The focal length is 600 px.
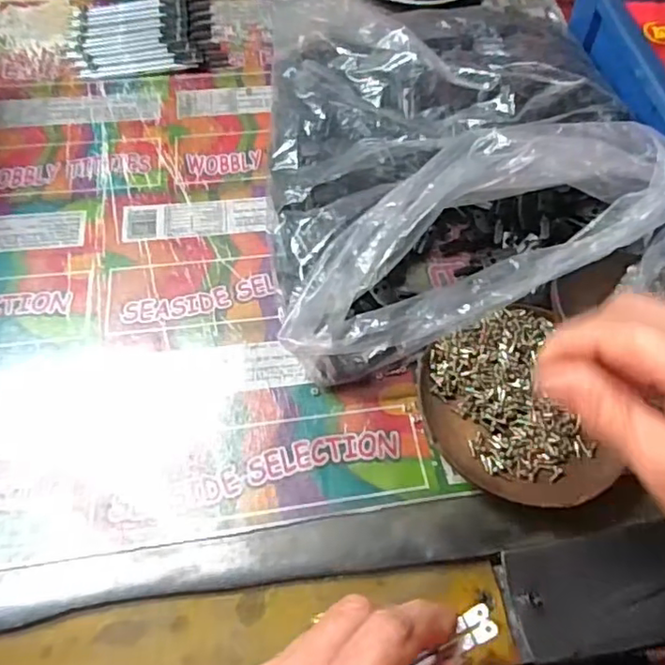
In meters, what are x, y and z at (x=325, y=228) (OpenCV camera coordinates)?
(-0.004, -0.065, 0.368)

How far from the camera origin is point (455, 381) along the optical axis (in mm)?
331

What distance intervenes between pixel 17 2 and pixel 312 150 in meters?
0.312

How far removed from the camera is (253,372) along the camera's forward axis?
1.141 feet

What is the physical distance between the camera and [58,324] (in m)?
0.359

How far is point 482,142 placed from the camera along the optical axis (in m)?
0.346

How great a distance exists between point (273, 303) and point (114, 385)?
0.331 feet

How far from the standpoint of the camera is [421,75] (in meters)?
0.428

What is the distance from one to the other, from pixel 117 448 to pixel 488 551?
19.5 centimetres

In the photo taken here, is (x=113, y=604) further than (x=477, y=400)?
No

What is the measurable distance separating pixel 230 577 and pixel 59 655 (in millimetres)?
78

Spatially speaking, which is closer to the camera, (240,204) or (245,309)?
(245,309)

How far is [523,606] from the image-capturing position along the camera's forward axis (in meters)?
0.281

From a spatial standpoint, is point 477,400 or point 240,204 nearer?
point 477,400

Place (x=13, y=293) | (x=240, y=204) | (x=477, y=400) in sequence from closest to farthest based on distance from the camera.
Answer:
(x=477, y=400)
(x=13, y=293)
(x=240, y=204)

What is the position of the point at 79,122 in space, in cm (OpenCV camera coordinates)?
(-18.6, -15.6, 44.4)

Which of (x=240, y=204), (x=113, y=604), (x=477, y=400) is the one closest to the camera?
(x=113, y=604)

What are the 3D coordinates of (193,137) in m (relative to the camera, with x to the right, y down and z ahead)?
(-0.101, -0.144, 0.438)

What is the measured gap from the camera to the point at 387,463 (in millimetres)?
321

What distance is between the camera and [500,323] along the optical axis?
34.2 centimetres

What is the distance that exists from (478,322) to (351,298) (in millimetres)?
74

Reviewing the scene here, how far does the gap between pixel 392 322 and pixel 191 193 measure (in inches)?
7.09

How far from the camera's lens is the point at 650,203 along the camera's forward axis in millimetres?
342
